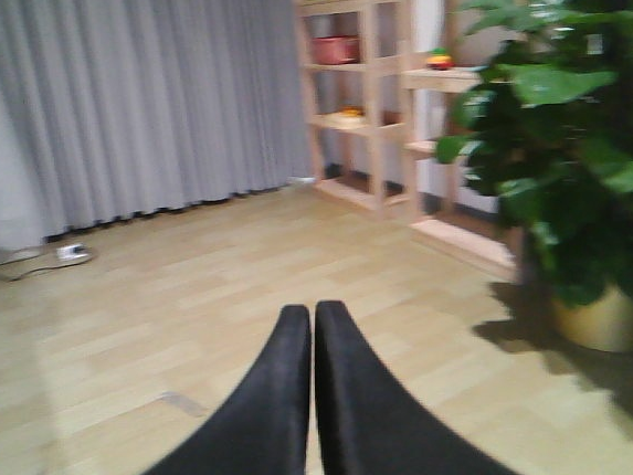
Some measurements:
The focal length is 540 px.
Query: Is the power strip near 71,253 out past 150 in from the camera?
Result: no
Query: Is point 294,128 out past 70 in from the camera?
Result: yes
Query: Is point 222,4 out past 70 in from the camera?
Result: yes
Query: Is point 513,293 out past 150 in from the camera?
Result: no
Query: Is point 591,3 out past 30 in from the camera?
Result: yes
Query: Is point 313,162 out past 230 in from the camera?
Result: no
